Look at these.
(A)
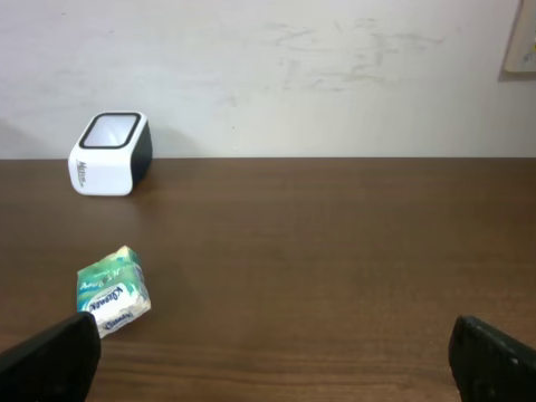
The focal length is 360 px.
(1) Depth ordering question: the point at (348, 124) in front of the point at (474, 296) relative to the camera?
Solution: No.
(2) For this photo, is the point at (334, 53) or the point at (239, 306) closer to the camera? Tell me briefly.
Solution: The nearer one is the point at (239, 306).
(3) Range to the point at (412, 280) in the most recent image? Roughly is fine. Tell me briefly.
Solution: Its depth is about 36 cm.
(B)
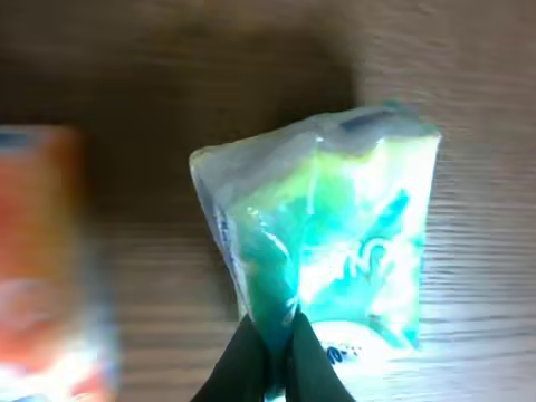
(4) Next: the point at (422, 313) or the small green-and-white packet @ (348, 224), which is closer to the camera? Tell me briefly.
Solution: That's the small green-and-white packet @ (348, 224).
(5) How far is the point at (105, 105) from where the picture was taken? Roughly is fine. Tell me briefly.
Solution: 9 cm.
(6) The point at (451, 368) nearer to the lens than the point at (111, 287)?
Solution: No.
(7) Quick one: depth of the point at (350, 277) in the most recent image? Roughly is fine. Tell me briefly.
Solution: I'd estimate 9 cm.
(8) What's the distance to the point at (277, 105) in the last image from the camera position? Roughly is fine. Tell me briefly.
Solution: Depth: 10 cm.
